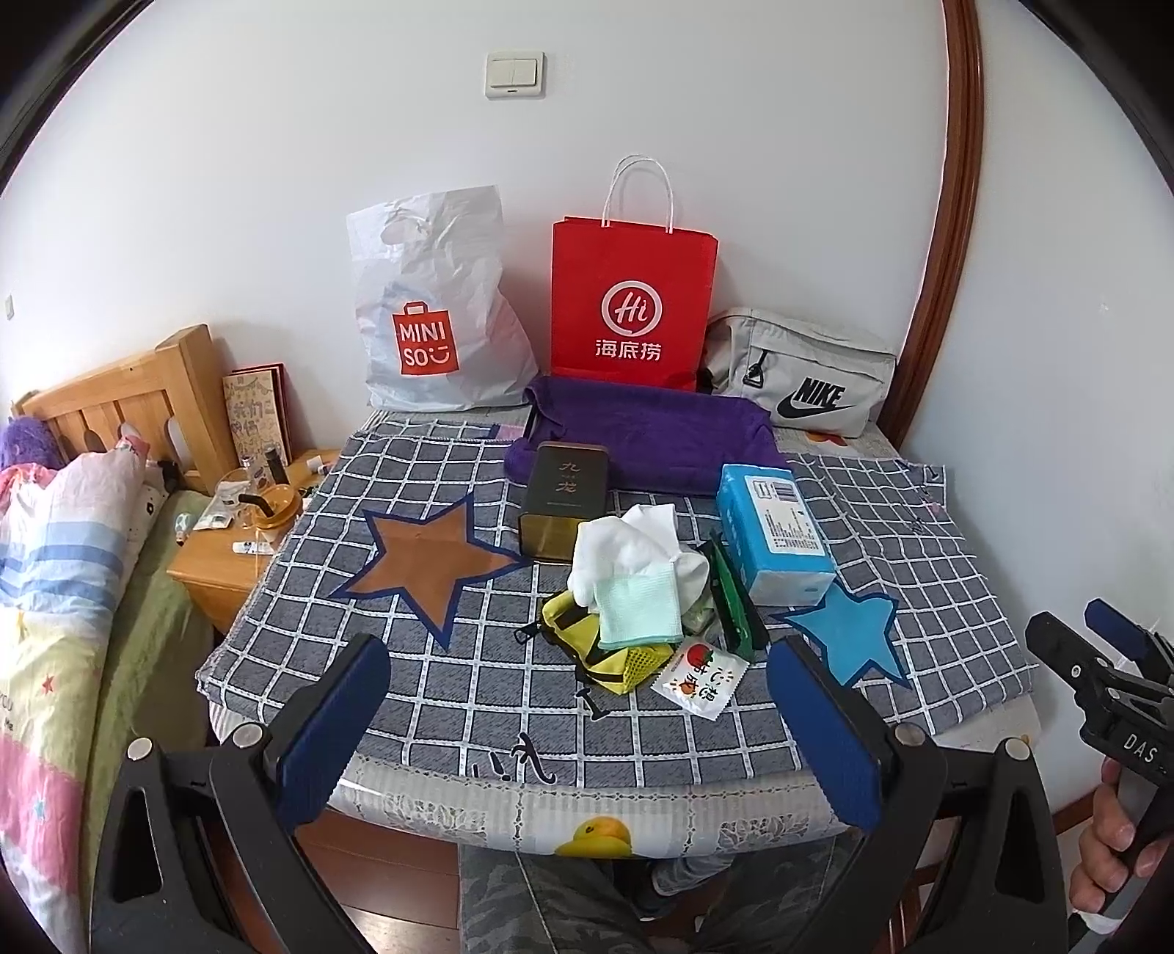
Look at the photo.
Q1. Let me check the distance from the small strawberry sachet seen at (701, 679) to the nightstand seen at (228, 544). [cm]
A1. about 78.1 cm

Q2. Let me check the distance from the red paper bag seen at (635, 294) to the dark tin box seen at (562, 500). [cm]
A2. about 34.2 cm

Q3. Let me check the distance from the purple towel seen at (646, 434) to the grey Nike pouch seen at (804, 371). [cm]
A3. about 28.0 cm

Q4. Let me check the distance from the blue tissue pack seen at (771, 533) to the pale green cloth seen at (637, 610). [cm]
A4. about 16.7 cm

Q5. Would you mind estimating how wide the dark tin box is (cm)?
A5. about 7.7 cm

Q6. the grey Nike pouch vs the small strawberry sachet, which is further away
A6. the grey Nike pouch

Q7. Depth reading at the nightstand (cm)?
A7. about 62.3 cm

